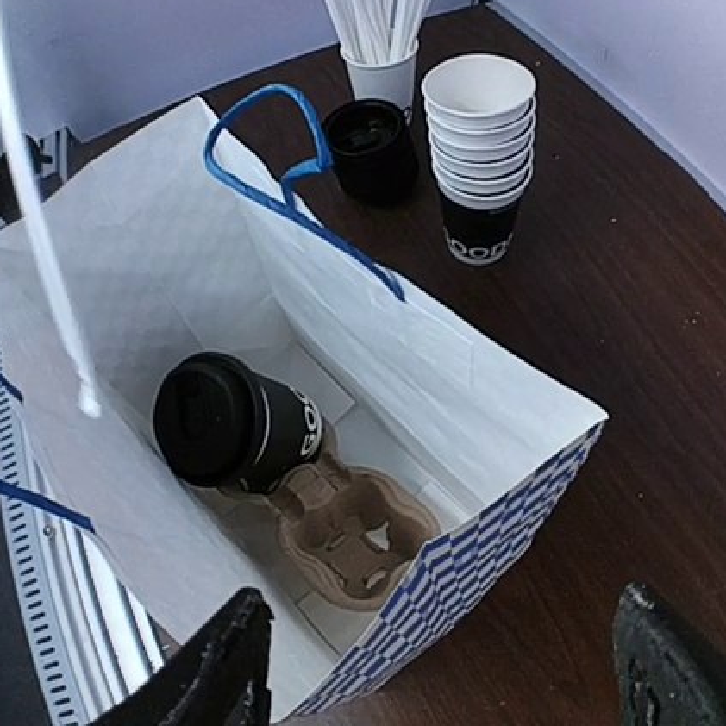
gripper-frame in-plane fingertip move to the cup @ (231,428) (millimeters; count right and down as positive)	(-126, 115)
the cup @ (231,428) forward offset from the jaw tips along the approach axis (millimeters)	216
